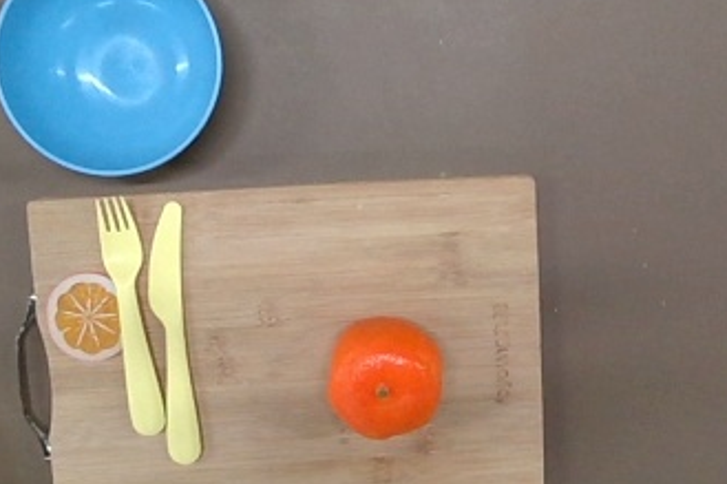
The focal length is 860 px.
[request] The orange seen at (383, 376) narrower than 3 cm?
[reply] no
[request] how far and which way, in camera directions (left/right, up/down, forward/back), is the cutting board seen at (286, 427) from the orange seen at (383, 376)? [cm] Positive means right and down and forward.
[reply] (-6.6, 4.5, 5.9)
